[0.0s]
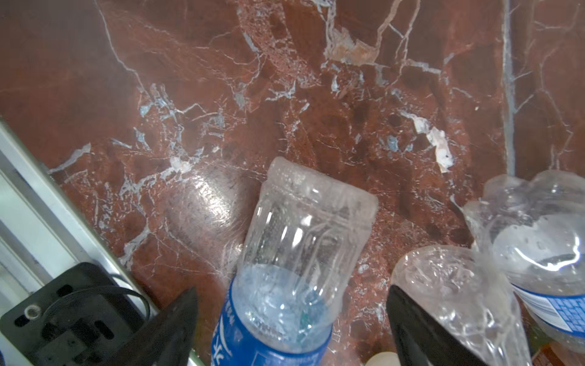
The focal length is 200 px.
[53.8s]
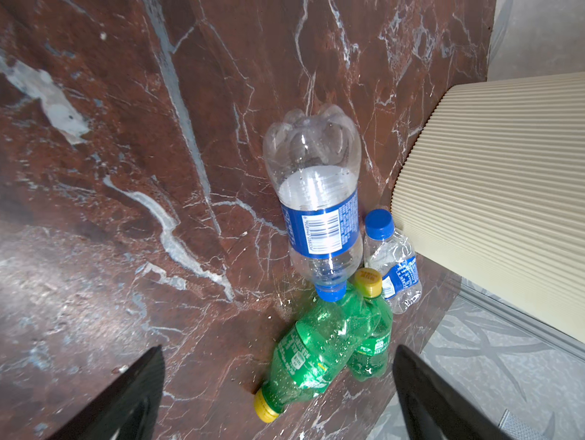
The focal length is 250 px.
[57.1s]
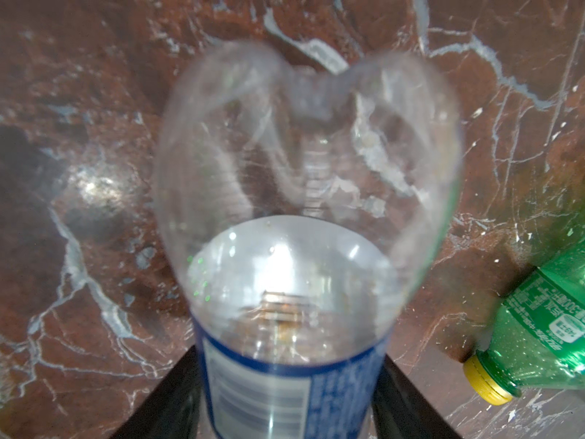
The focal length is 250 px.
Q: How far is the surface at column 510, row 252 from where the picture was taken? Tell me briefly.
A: Somewhere near 162 millimetres.
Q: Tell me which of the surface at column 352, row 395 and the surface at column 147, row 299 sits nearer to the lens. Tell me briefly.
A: Should be the surface at column 352, row 395.
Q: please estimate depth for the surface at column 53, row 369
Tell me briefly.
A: About 95 millimetres from the camera.
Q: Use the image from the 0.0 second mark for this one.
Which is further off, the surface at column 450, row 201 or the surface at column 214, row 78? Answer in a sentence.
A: The surface at column 450, row 201 sits farther back.
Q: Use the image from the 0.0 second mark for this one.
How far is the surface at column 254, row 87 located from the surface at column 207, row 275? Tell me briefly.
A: Roughly 129 millimetres in a straight line.
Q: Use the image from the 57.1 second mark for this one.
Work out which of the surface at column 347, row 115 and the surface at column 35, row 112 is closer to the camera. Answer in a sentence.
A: Pretty sure it's the surface at column 35, row 112.
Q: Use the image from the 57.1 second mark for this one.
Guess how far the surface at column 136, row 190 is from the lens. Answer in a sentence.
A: It's about 79 millimetres away.
